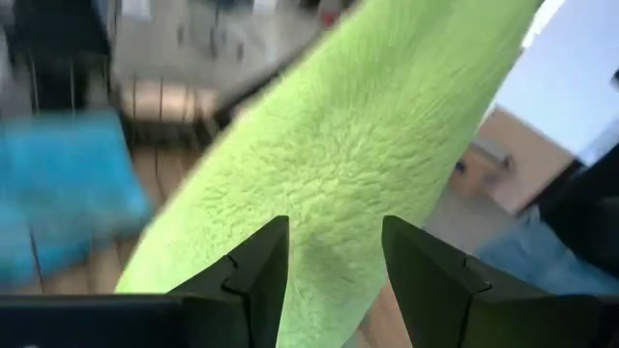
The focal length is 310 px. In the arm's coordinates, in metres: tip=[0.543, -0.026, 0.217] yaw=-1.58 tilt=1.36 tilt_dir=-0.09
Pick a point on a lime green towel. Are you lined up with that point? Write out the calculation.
Lime green towel: at (336, 156)
Going straight down, the gripper lands at: (321, 264)
Gap right in the picture ≈ -0.006 m, ignoring height (the point only appears right of the landing spot because of the viewpoint)
Gap up in the picture ≈ 0.025 m
Picture right, in the arm's axes = (cos(yaw), sin(yaw)) = (cos(-1.58), sin(-1.58)) = (-0.009, -1.000)
Picture up, in the arm's axes = (-sin(yaw), cos(yaw)) = (1.000, -0.009)
Move = gap right × picture right + gap up × picture up = -0.006 × (-0.009, -1.000) + 0.025 × (1.000, -0.009) = (0.025, 0.006) m
New position = tip + move = (0.543, -0.026) + (0.025, 0.006) = (0.568, -0.020) m
Length of the move = √(0.025² + 0.006²) = 0.026 m
Lined up (within 0.02 m)? 0.026 ≥ 0.02, so no
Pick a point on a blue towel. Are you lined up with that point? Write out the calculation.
Blue towel: at (73, 201)
Going straight down, the gripper lands at: (321, 264)
Gap right in the picture ≈ -0.180 m
Gap up in the picture ≈ 0.145 m
Picture right, in the arm's axes = (cos(yaw), sin(yaw)) = (cos(-1.58), sin(-1.58)) = (-0.009, -1.000)
Picture up, in the arm's axes = (-sin(yaw), cos(yaw)) = (1.000, -0.009)
Move = gap right × picture right + gap up × picture up = -0.180 × (-0.009, -1.000) + 0.145 × (1.000, -0.009) = (0.147, 0.179) m
New position = tip + move = (0.543, -0.026) + (0.147, 0.179) = (0.690, 0.153) m
Length of the move = √(0.147² + 0.179²) = 0.232 m
Lined up (within 0.02 m)? 0.232 ≥ 0.02, so no
